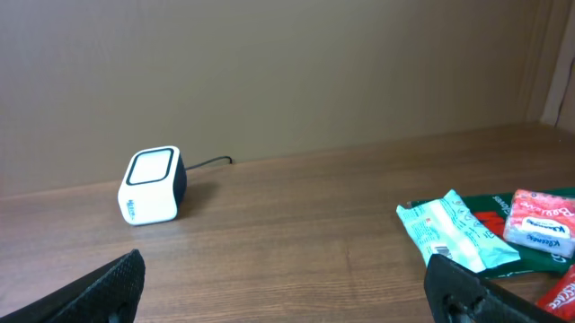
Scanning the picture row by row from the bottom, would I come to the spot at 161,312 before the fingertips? Yes
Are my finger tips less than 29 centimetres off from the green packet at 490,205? No
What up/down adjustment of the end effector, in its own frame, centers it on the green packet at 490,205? Down 14.2 centimetres
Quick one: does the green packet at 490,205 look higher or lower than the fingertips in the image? Higher
